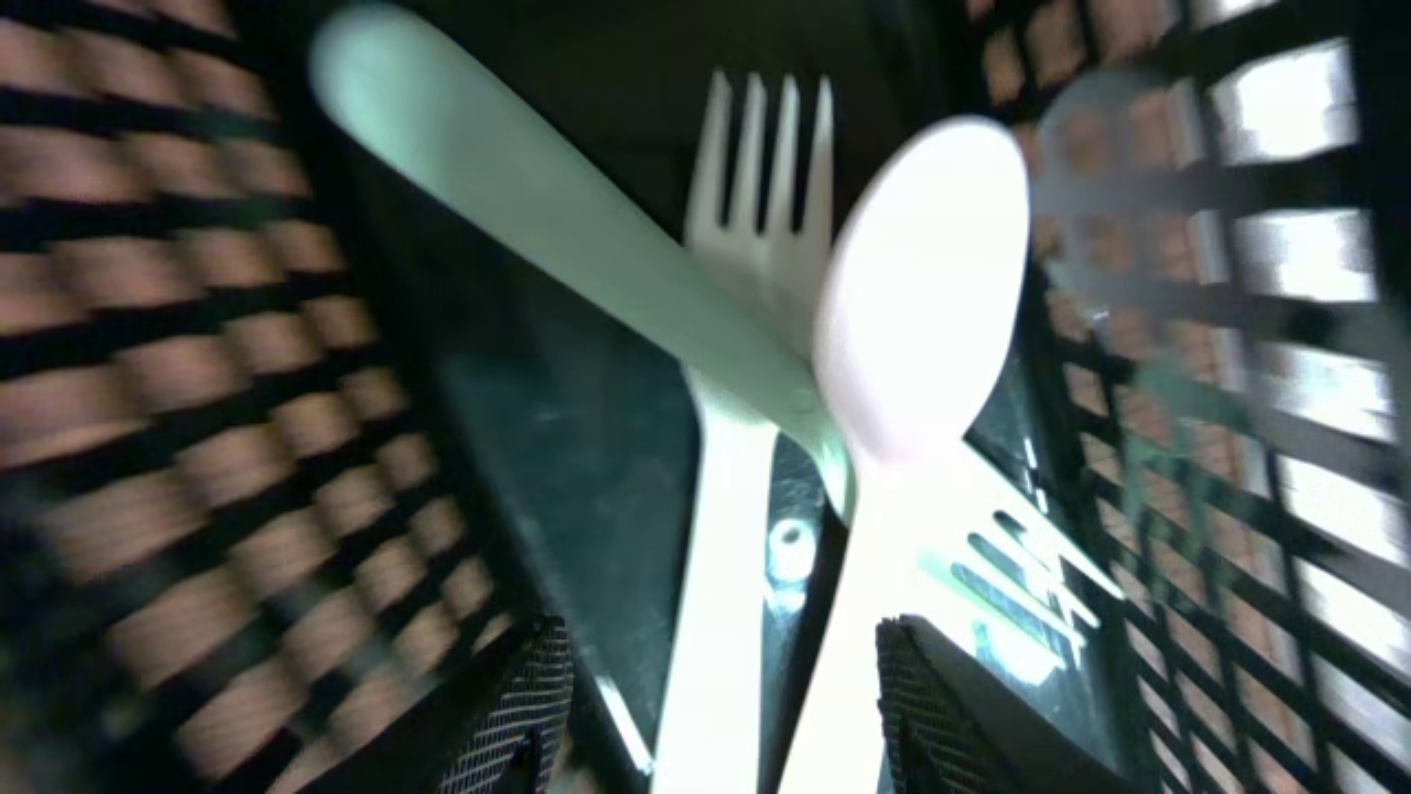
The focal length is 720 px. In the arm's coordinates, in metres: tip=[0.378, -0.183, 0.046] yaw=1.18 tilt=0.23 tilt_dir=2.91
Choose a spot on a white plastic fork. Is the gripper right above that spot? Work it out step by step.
White plastic fork: pixel (766, 265)
Going straight down, the gripper lands at: (714, 528)
Offset right in the picture: about 0.008 m
Offset up in the picture: about 0.049 m
Picture right, in the arm's axes = (cos(yaw), sin(yaw)) = (cos(1.18), sin(1.18)) = (0.381, 0.925)
Picture up, in the arm's axes = (-sin(yaw), cos(yaw)) = (-0.925, 0.381)
Move = offset right * picture right + offset up * picture up = 0.008 * (0.381, 0.925) + 0.049 * (-0.925, 0.381) = (-0.042, 0.026) m
Goal = tip + move = (0.378, -0.183) + (-0.042, 0.026) = (0.336, -0.157) m
Distance to move = sqrt((-0.042)^2 + 0.026^2) = 0.049 m
Lined up (within 0.02 m)? 0.049 >= 0.02, so no
